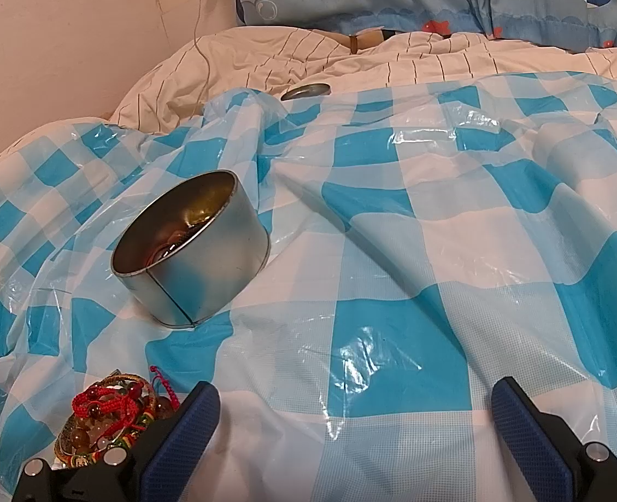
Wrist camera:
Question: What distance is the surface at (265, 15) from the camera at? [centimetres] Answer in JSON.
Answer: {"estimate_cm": 92.1}

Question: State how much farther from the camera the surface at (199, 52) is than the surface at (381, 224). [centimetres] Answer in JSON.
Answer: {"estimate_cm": 63.3}

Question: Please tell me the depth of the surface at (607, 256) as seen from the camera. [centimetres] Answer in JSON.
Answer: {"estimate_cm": 10.6}

